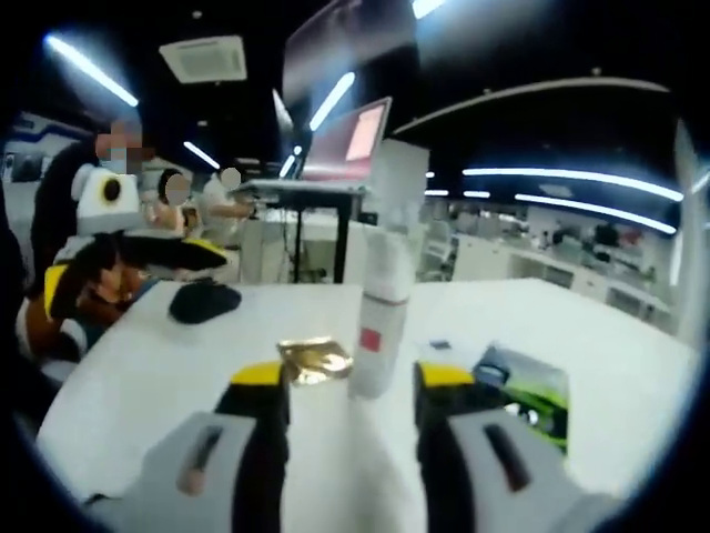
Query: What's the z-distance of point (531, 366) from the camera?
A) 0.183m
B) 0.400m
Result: A
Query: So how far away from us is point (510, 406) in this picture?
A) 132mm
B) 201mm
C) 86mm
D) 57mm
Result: A
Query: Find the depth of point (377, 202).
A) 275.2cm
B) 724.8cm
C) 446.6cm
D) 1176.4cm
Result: C
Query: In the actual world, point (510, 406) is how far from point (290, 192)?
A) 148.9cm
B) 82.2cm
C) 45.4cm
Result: C
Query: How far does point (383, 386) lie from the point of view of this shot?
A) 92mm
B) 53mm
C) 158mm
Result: C
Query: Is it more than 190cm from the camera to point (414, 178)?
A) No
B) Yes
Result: B
